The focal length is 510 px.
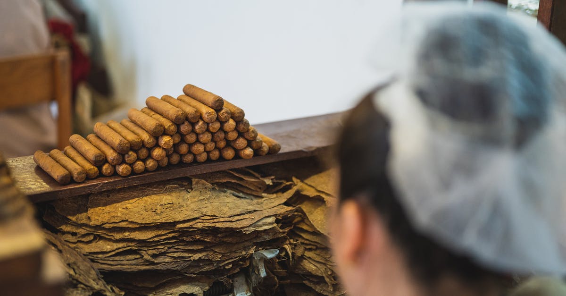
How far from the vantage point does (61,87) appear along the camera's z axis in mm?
2707

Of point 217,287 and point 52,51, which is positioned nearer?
point 217,287

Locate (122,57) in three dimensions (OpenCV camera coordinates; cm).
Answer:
(-189, -106, 603)

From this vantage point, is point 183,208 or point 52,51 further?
point 52,51

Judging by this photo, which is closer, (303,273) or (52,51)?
(303,273)

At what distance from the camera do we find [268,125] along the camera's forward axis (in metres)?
2.74

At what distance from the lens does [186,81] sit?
15.3 feet

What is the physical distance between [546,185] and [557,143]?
0.07 meters

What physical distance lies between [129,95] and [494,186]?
223 inches

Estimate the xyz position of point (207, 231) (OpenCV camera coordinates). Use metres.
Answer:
(-0.31, 0.34, 2.09)

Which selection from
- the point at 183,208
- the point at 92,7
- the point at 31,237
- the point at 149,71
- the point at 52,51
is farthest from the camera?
the point at 92,7

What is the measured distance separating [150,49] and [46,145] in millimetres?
1947

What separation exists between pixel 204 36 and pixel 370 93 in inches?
143

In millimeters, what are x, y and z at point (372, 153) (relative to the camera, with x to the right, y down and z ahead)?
(156, 10, 892)

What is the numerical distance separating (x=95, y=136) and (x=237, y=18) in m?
2.12

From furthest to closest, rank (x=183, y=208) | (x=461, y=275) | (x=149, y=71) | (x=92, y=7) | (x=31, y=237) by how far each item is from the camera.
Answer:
(x=92, y=7) > (x=149, y=71) > (x=183, y=208) > (x=461, y=275) > (x=31, y=237)

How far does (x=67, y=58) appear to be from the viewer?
2615 millimetres

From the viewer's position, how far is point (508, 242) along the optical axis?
85 centimetres

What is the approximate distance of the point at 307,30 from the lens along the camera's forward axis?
3.70 metres

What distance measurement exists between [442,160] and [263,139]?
158cm

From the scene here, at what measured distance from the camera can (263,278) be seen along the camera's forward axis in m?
2.08

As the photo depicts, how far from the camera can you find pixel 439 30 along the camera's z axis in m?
0.89

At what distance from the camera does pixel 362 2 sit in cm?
338
